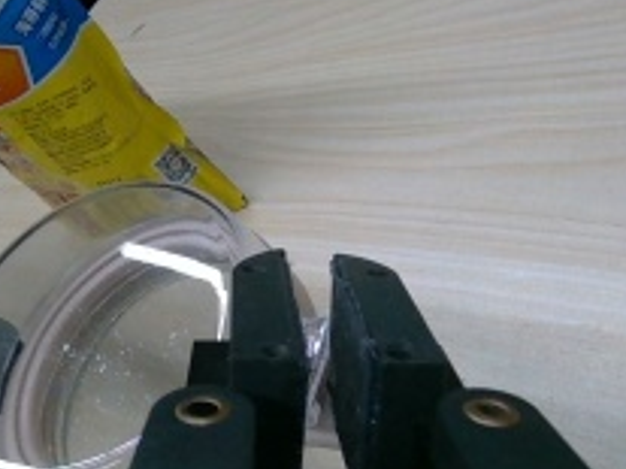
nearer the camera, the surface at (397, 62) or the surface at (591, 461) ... The surface at (591, 461)
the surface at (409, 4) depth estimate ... 0.353 meters
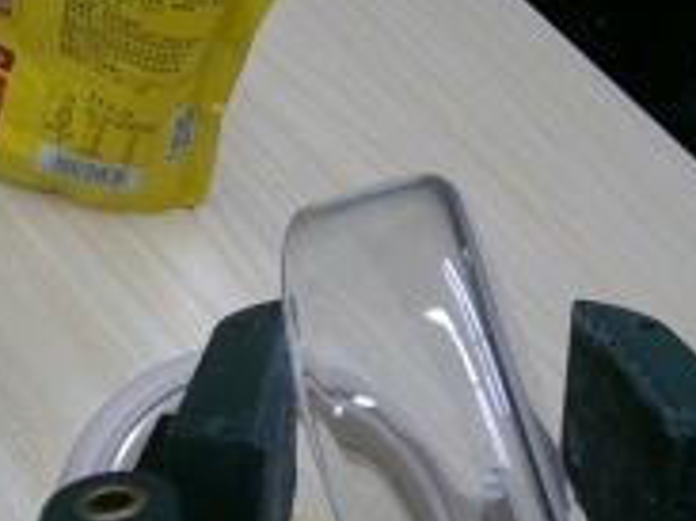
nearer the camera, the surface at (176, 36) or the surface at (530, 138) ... The surface at (176, 36)
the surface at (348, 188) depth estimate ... 0.364 meters
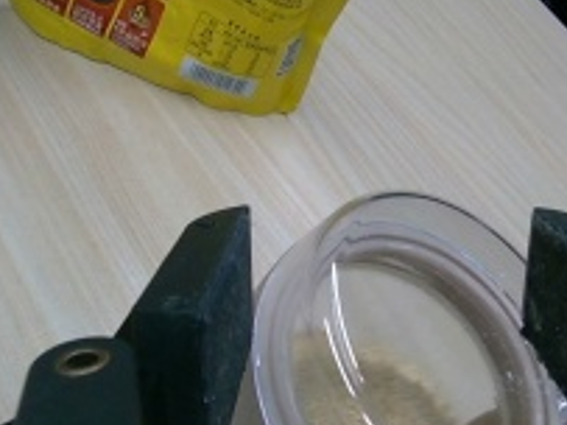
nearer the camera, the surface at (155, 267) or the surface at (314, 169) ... The surface at (155, 267)
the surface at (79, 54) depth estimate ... 0.277 meters
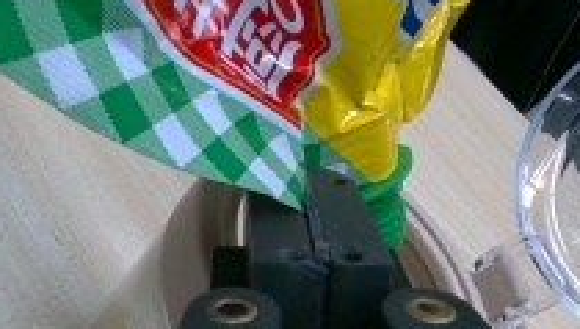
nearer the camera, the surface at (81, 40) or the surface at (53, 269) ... The surface at (81, 40)
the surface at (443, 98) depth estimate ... 0.469 meters
